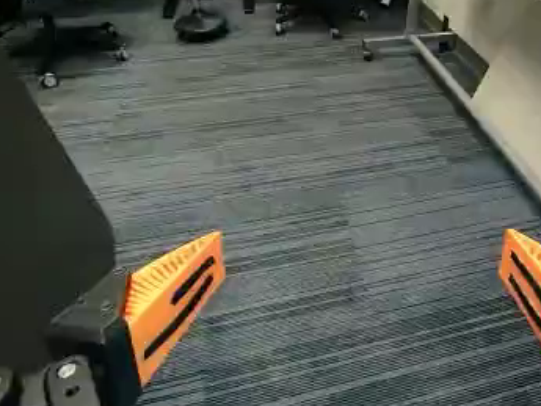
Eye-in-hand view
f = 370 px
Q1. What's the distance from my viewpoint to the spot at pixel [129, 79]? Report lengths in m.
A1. 2.097 m.

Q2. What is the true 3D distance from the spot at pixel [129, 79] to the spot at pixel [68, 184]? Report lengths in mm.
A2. 1198 mm.

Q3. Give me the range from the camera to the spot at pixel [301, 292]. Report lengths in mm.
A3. 1110 mm.

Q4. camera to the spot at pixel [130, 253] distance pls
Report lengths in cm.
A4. 130.0 cm.

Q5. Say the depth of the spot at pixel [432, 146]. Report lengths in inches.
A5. 56.4 in.

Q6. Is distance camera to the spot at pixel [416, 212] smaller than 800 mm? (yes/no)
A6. No.

